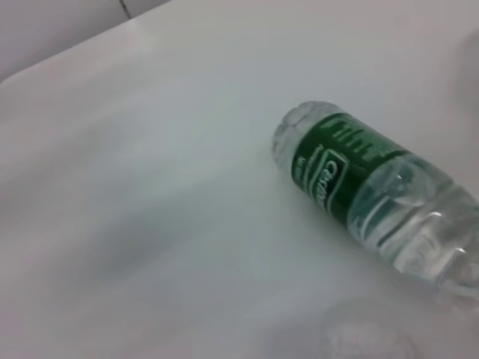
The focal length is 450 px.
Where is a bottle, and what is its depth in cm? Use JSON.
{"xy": [367, 200], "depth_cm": 25.1}
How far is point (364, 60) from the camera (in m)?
0.413
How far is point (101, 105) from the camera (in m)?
0.489
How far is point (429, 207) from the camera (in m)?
0.235
